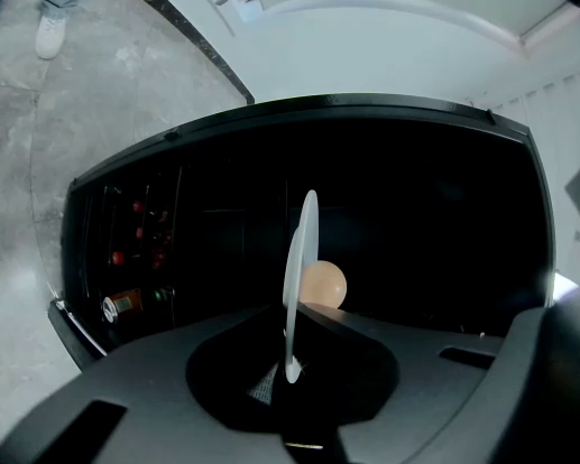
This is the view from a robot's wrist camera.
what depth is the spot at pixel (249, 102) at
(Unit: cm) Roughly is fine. That's 151 cm.
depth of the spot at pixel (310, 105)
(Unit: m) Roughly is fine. 0.14 m from the camera.
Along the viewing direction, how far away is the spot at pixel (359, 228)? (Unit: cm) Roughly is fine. The depth is 40 cm.
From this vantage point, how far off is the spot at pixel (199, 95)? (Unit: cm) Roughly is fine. It's about 80 cm away.
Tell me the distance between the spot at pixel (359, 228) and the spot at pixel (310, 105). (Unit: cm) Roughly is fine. 33 cm or so.
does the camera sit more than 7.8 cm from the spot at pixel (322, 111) Yep
